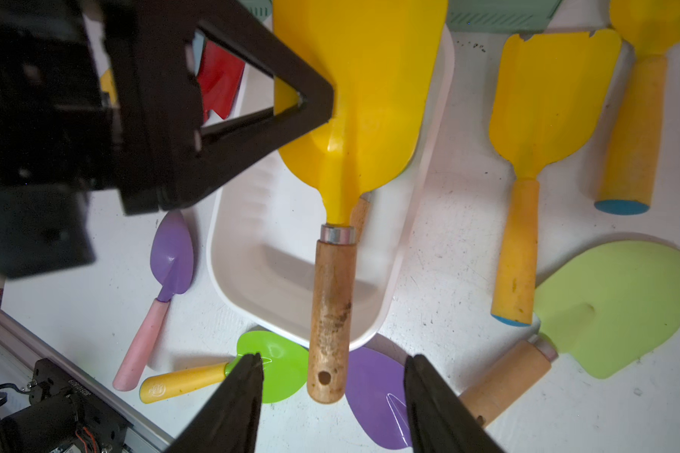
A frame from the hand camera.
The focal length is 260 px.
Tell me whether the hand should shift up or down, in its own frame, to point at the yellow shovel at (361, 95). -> Shift up.
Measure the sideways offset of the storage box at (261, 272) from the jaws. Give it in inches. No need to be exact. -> It's 3 in left.
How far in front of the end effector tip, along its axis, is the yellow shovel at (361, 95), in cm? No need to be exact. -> 8 cm or so.
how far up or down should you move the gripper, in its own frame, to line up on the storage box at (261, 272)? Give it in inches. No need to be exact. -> The gripper should go 3 in down.
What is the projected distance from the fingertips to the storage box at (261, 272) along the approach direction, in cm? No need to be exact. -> About 16 cm, forward only.
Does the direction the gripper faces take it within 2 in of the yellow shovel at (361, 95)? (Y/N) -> N
